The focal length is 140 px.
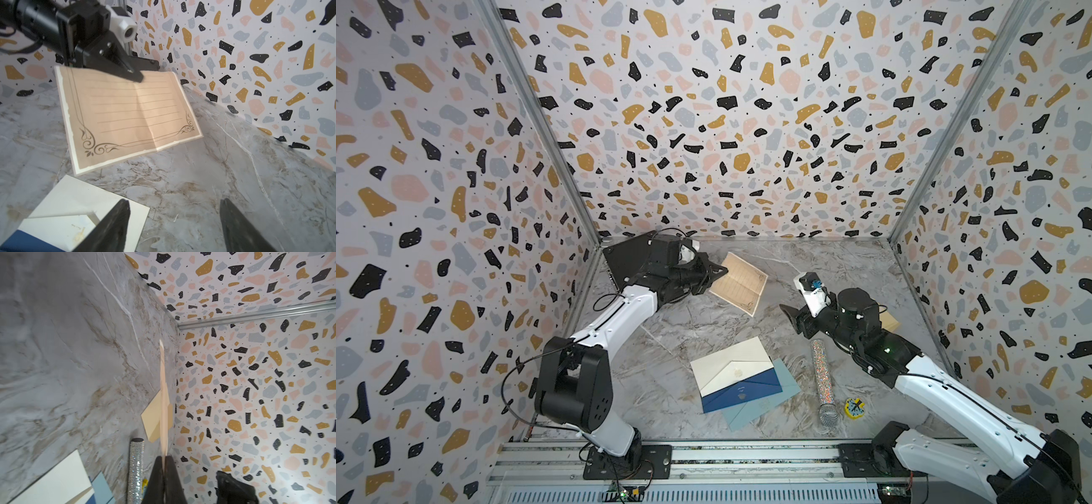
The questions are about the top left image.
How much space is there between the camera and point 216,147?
43.9 centimetres

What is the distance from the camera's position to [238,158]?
1.372 ft

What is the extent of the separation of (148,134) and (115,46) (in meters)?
0.130

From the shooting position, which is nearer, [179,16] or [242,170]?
[242,170]

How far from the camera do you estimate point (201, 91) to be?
0.625 m

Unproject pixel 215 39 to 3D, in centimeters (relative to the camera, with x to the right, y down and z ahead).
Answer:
(16.2, -27.7, 47.4)

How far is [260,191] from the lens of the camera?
358mm

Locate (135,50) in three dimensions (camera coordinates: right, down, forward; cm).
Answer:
(-17.4, -38.2, 78.0)

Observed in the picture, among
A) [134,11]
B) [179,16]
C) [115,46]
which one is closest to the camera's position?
[115,46]

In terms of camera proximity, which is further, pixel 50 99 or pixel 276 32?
pixel 50 99

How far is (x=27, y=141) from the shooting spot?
0.409 metres

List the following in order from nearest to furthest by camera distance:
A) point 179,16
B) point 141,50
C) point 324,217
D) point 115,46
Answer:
point 115,46
point 324,217
point 179,16
point 141,50

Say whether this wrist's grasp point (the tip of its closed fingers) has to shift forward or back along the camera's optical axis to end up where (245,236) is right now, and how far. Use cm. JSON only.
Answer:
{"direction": "back", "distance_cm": 3.4}

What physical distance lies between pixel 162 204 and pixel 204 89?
45.8 cm

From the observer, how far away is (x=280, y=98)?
1.406ft

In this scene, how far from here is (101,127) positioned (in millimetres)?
173

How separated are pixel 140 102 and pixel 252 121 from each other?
0.491 metres

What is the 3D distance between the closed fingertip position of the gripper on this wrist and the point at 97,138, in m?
0.117

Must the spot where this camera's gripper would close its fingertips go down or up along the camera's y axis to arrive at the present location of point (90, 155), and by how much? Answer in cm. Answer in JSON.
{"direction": "up", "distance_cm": 2.0}

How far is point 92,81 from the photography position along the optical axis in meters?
0.189

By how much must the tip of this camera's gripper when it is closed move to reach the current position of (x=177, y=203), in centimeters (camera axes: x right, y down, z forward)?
(1.8, 11.8, 23.4)

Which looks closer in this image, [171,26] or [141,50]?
[171,26]

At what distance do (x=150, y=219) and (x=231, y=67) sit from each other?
1.614 ft

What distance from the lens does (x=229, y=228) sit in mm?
78

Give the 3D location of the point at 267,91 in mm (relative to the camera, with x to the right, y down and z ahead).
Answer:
(328, -106, 446)

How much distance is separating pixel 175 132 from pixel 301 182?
42.5 centimetres

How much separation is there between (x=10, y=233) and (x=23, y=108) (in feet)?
1.180
